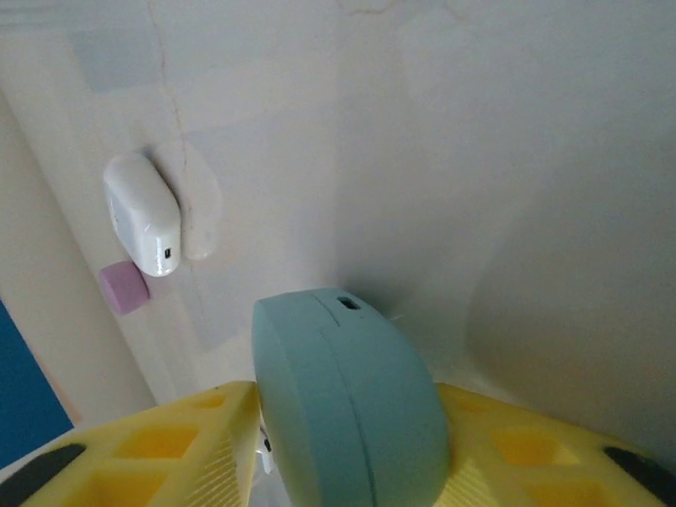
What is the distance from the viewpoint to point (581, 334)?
6.0 cm

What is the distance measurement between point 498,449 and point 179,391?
437 mm

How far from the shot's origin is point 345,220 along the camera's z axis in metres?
0.09

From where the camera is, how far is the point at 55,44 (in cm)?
24.1

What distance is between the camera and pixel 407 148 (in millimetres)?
72

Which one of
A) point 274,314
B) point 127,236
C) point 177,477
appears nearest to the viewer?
point 177,477

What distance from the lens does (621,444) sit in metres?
0.06

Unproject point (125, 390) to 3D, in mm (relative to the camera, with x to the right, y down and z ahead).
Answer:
(-386, 250, 753)

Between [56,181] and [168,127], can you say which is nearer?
[168,127]

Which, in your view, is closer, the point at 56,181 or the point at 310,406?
the point at 310,406

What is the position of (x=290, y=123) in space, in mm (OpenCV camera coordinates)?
(-10, -30, 94)

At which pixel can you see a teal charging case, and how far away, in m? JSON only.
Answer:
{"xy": [349, 396], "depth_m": 0.066}

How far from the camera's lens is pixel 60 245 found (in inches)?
26.98

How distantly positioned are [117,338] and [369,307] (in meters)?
0.78

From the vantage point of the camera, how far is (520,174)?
0.06 meters

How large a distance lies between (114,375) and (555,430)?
2.700 ft

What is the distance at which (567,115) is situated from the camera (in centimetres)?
5.0

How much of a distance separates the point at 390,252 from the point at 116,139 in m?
0.19
